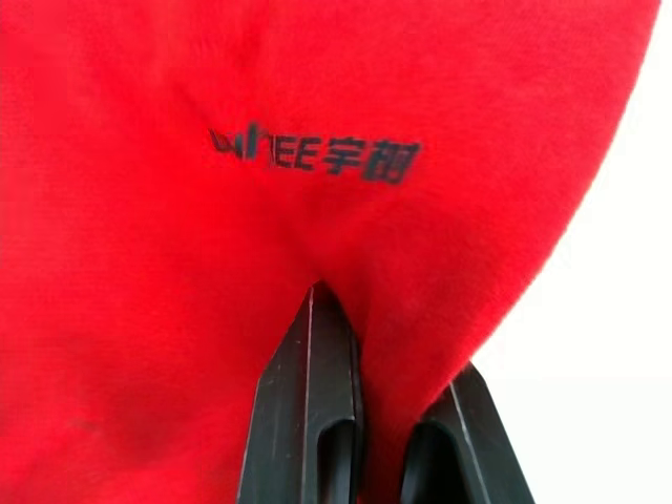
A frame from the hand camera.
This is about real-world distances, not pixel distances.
distance from pixel column 268, row 257 to pixel column 461, row 389?

Roughly 53 mm

Of pixel column 428, row 180 and pixel column 50, row 123, which sits deeper in the scene?

Pixel column 50, row 123

How long would a straight line from pixel column 50, row 123 to pixel column 428, row 180 be?

Roughly 88 mm

How far off is pixel column 418, row 200 from pixel column 67, row 431?

Roughly 100 mm

Which of pixel column 374, row 471 and pixel column 67, row 431 is at the front, depth-wise?

Pixel column 374, row 471

What depth would a depth sensor at the camera report for pixel column 461, row 389?

Roughly 60 mm

Between pixel column 268, row 257 and pixel column 418, row 200, which is nearer the lens?

Pixel column 418, row 200

